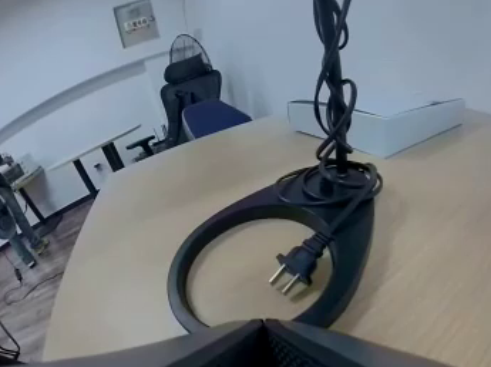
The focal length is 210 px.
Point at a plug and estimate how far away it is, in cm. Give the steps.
Position in the image: (301, 261)
Edges: (283, 294), (307, 239)
Size in pixels = √((307 - 283)² + (294 - 239)²) = 60 px
Physical size ≈ 4.0 cm
Distance = focal length × physical size / size in pixels = 210 × 4.0 / 60 = 14.0 cm
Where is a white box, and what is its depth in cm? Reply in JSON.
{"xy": [386, 127], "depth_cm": 25.7}
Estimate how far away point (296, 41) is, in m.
1.00
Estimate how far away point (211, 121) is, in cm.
94.5
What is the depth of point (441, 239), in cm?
14.9
